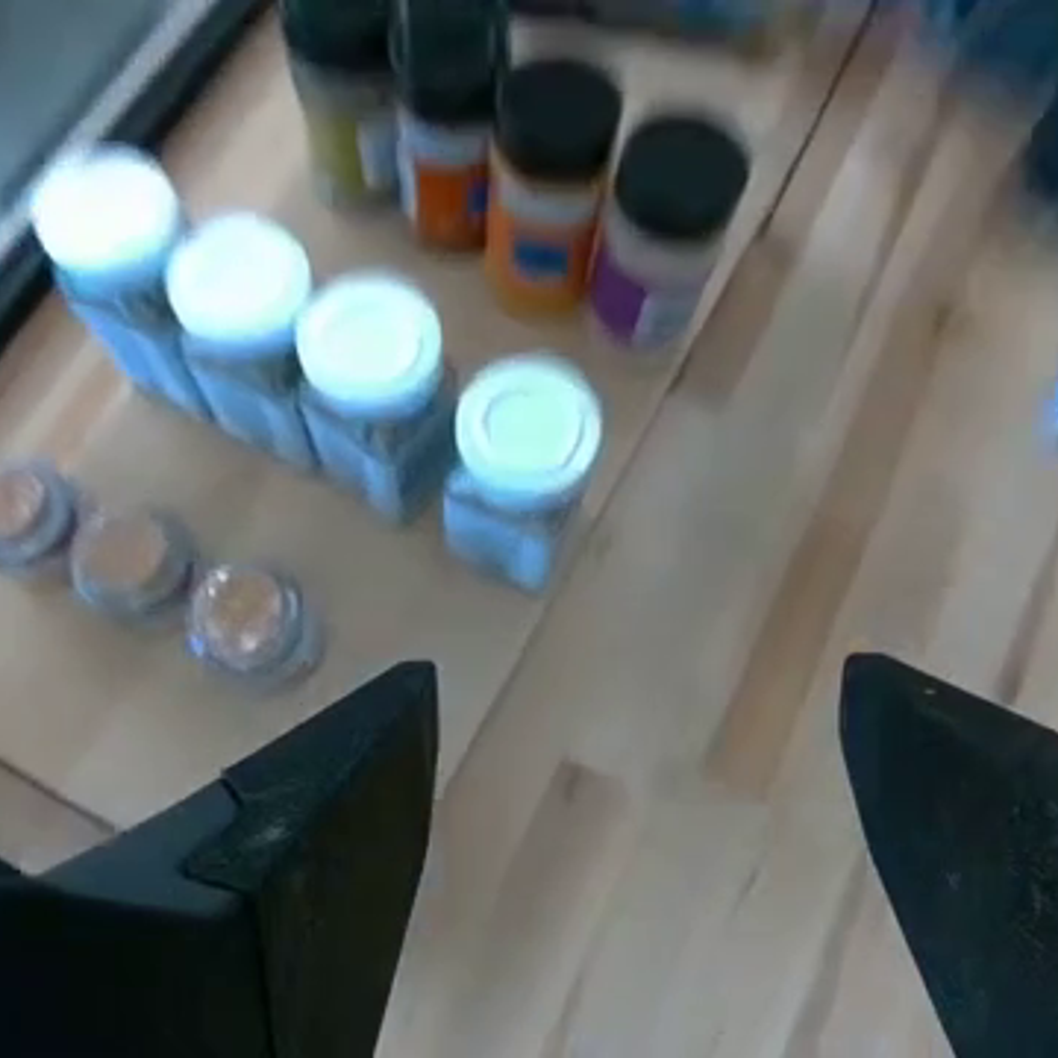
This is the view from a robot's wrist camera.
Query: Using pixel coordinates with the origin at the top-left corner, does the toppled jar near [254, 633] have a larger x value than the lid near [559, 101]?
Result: No
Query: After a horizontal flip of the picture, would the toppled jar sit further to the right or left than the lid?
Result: Right
